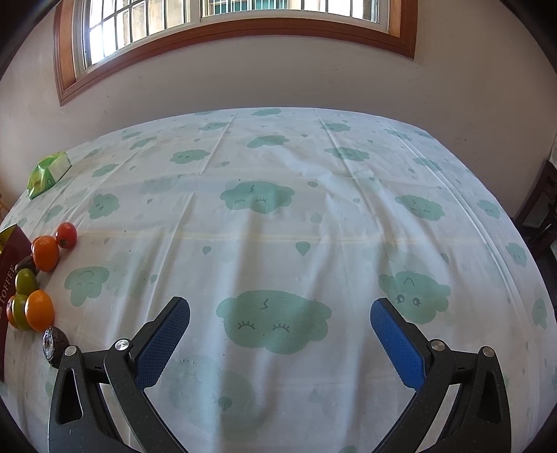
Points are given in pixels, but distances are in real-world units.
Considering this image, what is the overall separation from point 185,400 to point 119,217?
0.202 m

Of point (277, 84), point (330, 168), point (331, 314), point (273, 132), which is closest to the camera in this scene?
point (331, 314)

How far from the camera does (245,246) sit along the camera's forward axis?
169 millimetres

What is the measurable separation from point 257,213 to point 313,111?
0.382 meters

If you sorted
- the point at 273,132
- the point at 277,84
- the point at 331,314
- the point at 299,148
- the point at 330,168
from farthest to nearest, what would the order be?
1. the point at 277,84
2. the point at 273,132
3. the point at 299,148
4. the point at 330,168
5. the point at 331,314

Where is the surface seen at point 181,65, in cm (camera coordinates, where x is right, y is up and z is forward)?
(-33.7, 58.7, 50.2)

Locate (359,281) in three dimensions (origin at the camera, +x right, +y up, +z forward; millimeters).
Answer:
(59, -33, 147)

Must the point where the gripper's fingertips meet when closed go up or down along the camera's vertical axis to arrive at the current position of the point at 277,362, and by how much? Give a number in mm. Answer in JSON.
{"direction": "down", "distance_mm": 37}

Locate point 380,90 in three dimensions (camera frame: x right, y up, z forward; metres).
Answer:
(0.354, 0.509, 0.561)

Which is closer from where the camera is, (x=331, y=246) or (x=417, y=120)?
(x=331, y=246)

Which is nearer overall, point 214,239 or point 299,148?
point 214,239

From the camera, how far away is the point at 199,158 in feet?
0.900

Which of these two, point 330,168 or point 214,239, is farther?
point 330,168

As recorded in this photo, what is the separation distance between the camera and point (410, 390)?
0.291 ft

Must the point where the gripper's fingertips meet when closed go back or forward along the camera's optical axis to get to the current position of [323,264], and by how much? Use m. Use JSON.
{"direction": "forward", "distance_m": 0.028}

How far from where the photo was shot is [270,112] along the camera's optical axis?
16.78 inches

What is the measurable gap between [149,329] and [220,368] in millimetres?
55

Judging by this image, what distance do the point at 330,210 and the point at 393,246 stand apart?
68 mm

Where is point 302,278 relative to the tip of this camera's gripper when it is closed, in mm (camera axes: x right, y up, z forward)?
(15, 6, 20)

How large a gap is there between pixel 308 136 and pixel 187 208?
233mm

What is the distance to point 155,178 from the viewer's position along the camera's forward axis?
244mm

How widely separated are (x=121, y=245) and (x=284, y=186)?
0.588 feet

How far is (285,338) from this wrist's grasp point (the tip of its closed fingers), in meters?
0.027

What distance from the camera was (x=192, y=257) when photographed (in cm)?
16.1

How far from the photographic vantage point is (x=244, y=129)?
350 mm

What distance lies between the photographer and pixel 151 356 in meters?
0.064

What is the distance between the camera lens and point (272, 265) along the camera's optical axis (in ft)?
0.517
